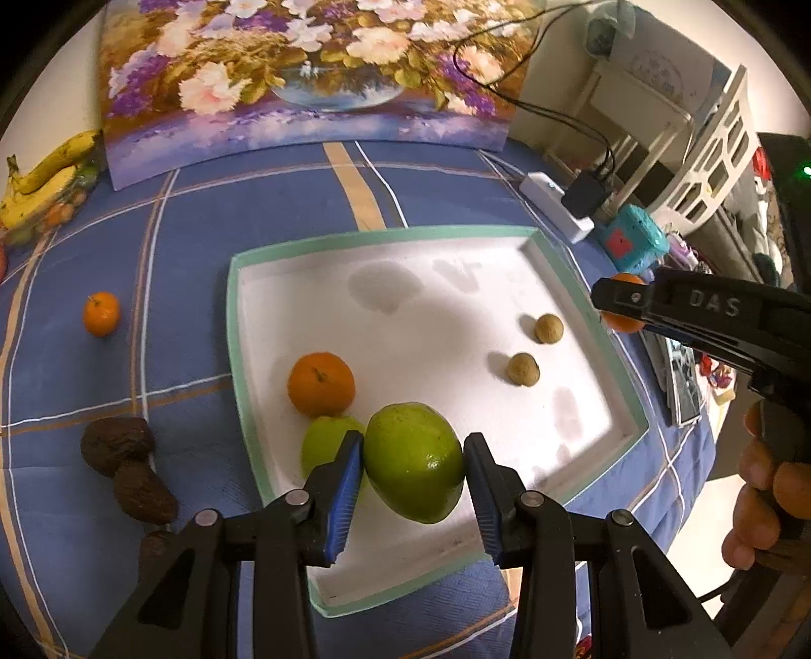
which one is more distant the small round tan fruit at [522, 369] or the green fruit at [412, 449]
a. the small round tan fruit
b. the green fruit
a.
Before I do anything, I need to know how wide the green fruit at [412, 449] is.
a. 0.036 m
b. 0.060 m
c. 0.021 m
a.
how far away is the power strip at [542, 190] from the camera in this shot
a. 0.357 m
b. 0.745 m
a.
